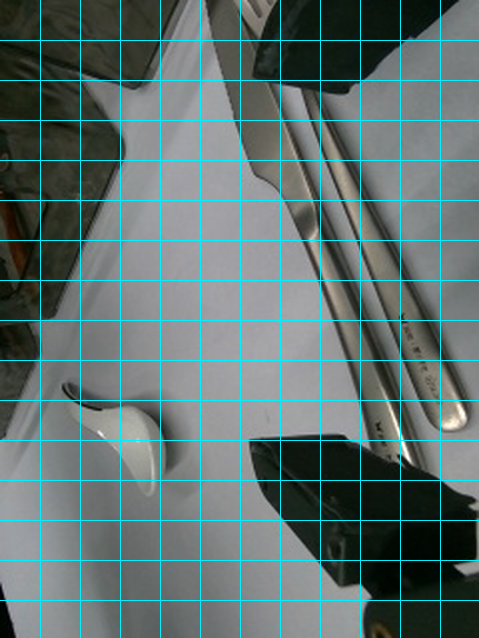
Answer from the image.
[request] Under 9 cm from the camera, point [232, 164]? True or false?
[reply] false
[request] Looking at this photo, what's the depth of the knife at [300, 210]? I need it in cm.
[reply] 15.5
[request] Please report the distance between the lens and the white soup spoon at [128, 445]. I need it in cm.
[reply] 24.7
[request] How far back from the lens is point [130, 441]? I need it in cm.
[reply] 24.5
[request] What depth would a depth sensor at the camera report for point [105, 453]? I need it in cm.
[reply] 28.5
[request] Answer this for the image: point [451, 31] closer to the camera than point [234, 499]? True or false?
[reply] true
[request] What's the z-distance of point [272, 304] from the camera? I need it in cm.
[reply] 17.4
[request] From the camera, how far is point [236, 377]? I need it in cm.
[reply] 19.3
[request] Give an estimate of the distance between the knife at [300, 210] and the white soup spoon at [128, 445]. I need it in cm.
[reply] 16.7
